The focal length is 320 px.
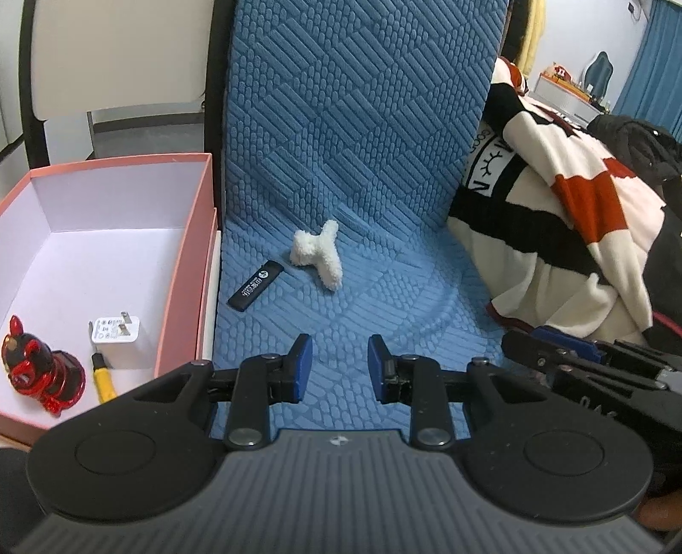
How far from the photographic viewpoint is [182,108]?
1.538m

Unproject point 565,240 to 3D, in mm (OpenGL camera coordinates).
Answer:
(275, 36, -320)

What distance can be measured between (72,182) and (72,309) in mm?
181

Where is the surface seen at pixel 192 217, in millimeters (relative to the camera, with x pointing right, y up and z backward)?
(-136, 47, -269)

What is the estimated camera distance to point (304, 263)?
0.409m

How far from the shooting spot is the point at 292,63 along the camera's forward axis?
322 mm

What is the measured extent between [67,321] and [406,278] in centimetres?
45.6

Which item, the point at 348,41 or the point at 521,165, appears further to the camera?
the point at 521,165

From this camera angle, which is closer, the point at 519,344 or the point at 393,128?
the point at 519,344

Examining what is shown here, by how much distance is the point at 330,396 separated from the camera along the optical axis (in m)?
0.298

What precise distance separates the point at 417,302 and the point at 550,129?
1.093ft

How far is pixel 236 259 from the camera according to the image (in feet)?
1.344

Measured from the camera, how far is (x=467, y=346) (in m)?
0.375

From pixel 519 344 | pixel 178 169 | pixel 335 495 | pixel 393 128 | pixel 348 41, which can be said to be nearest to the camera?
pixel 335 495

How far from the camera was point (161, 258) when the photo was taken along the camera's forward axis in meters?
0.381

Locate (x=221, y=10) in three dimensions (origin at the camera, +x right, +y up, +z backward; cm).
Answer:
(-13.5, 29.5, -25.4)

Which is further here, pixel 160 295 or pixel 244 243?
pixel 244 243

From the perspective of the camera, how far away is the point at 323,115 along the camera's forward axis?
0.379 metres

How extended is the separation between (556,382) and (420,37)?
0.411m

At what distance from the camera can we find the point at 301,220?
1.494 ft

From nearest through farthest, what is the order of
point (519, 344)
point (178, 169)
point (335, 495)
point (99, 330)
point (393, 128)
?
point (335, 495) < point (519, 344) < point (99, 330) < point (178, 169) < point (393, 128)

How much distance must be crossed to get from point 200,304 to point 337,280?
0.162 meters

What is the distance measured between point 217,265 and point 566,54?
280.0 cm
